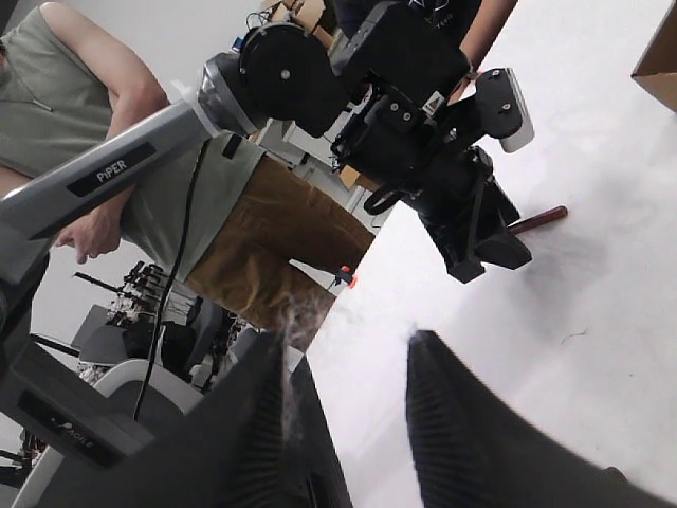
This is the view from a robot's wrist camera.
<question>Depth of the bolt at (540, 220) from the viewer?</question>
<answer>0.424 m</answer>
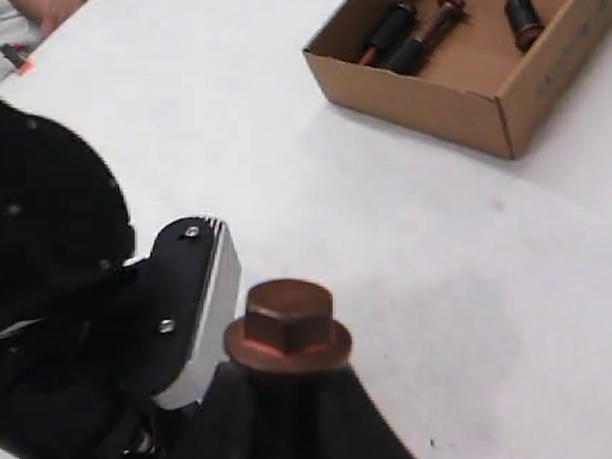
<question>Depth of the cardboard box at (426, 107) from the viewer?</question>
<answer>0.403 m</answer>
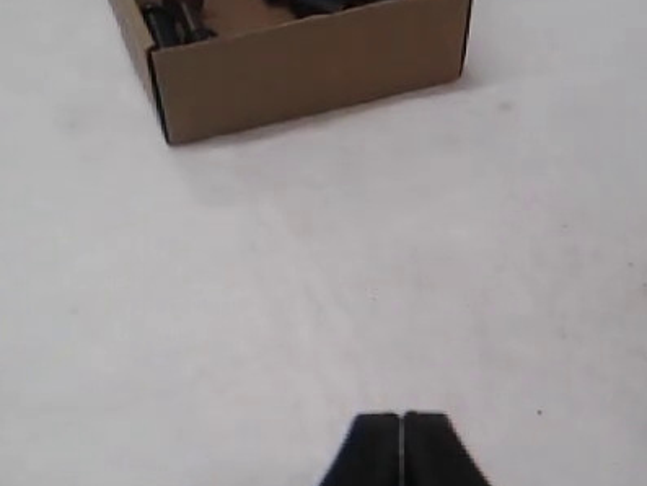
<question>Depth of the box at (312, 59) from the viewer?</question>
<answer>0.356 m</answer>
